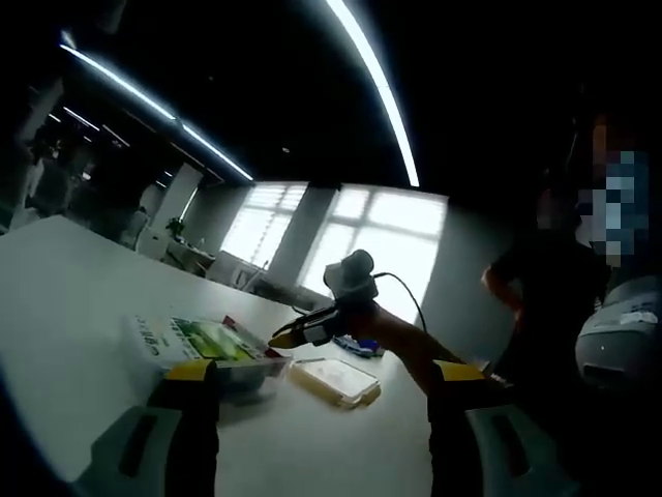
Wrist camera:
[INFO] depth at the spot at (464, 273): 2.1 m.
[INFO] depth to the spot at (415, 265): 2.4 m.
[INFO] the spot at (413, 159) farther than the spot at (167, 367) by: 1.9 m.
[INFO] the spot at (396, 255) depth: 2.6 m.
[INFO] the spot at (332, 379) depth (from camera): 0.4 m.
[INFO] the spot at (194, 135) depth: 3.2 m.
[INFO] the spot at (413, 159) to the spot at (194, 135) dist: 3.9 m.
